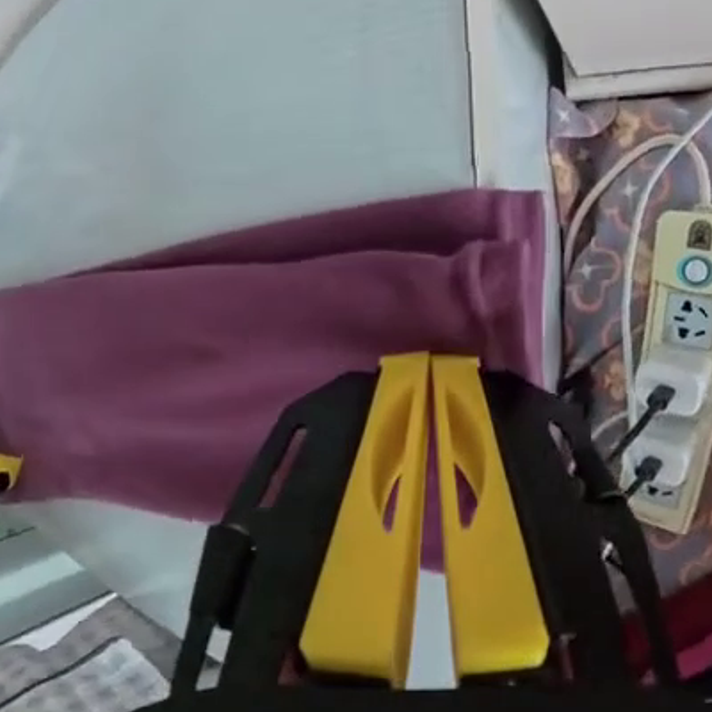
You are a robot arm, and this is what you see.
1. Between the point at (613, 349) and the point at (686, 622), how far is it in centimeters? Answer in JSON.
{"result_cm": 26.8}
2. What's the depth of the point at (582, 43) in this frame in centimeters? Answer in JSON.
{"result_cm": 30.8}
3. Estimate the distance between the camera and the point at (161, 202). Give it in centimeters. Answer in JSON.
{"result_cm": 30.9}
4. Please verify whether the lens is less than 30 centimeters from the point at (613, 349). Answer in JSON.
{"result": false}
